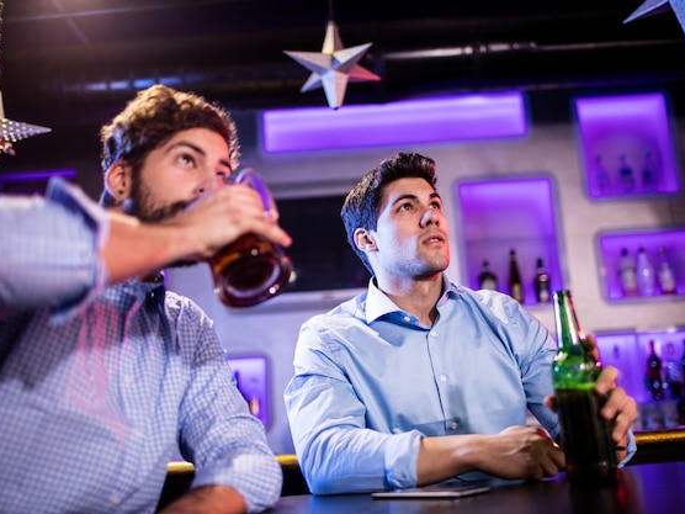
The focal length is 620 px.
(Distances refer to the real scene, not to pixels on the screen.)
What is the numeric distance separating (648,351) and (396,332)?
97.1 inches

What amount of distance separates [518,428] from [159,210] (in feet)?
2.53

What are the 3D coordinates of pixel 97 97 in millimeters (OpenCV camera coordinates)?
(-1217, -791, 3090)

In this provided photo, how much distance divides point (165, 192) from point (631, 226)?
122 inches

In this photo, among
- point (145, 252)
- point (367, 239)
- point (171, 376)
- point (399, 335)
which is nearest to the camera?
point (145, 252)

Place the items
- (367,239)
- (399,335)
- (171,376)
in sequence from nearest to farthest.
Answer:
(171,376)
(399,335)
(367,239)

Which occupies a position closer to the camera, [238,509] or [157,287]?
[238,509]

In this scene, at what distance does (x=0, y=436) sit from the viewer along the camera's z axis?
87 centimetres

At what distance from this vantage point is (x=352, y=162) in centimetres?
359

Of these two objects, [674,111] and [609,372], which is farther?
[674,111]

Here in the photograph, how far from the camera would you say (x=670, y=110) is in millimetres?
3604

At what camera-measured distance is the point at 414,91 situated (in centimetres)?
313

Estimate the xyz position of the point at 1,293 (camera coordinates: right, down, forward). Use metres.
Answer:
(-0.38, 0.04, 0.70)

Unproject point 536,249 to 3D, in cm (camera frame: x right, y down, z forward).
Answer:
(118, -4, 373)

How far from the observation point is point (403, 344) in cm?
167

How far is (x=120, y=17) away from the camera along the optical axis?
3.60 meters

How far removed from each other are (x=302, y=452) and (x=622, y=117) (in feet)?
10.9

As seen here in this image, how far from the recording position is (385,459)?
122 cm

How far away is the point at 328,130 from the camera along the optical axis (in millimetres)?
3785

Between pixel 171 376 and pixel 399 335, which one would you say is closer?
pixel 171 376

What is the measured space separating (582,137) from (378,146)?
121 centimetres

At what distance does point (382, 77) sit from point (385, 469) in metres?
2.24

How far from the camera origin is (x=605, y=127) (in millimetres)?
3827
